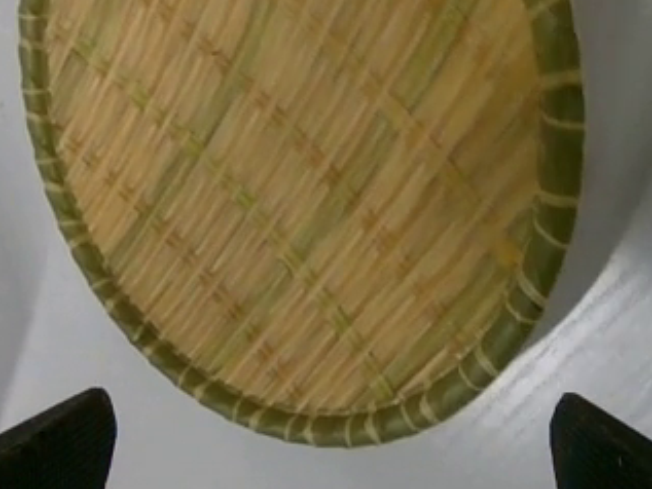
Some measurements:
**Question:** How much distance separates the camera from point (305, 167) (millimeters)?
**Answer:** 220 millimeters

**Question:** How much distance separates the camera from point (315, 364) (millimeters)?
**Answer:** 226 millimeters

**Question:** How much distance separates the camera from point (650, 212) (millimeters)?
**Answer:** 173 millimeters

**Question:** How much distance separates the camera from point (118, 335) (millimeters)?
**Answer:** 299 millimeters

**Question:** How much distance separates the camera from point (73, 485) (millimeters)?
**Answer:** 129 millimeters

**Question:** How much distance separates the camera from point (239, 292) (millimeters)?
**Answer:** 240 millimeters

